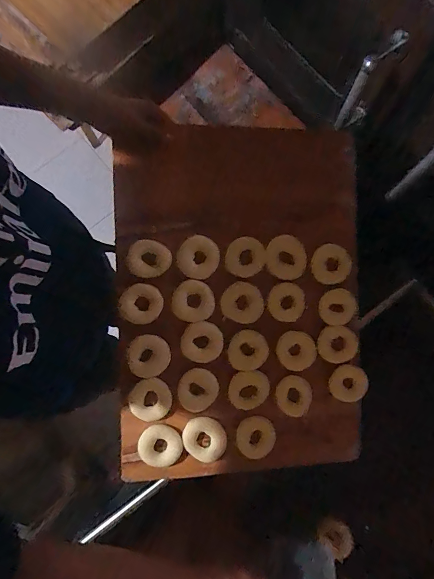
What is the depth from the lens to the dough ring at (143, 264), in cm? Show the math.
Edge pixels: (126, 259), (172, 259)
Actual size across the line of sight ≈ 7.9 cm
Size in pixels = 172 - 126 = 46 px
Focal length ≈ 360 px
Depth = focal length * actual size / size in pixels = 360 * 7.9 / 46 = 61.8 cm
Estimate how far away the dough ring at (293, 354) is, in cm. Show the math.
Edge pixels: (275, 351), (316, 351)
Actual size across the line of sight ≈ 7.3 cm
Size in pixels = 316 - 275 = 41 px
Depth = focal length * actual size / size in pixels = 360 * 7.3 / 41 = 64.1 cm
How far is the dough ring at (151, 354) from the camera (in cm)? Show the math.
Edge pixels: (126, 356), (171, 356)
Actual size across the line of sight ≈ 7.6 cm
Size in pixels = 171 - 126 = 45 px
Depth = focal length * actual size / size in pixels = 360 * 7.6 / 45 = 60.8 cm
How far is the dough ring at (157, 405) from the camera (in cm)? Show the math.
Edge pixels: (151, 378), (151, 422)
Actual size across the line of sight ≈ 7.5 cm
Size in pixels = 422 - 378 = 44 px
Depth = focal length * actual size / size in pixels = 360 * 7.5 / 44 = 61.4 cm
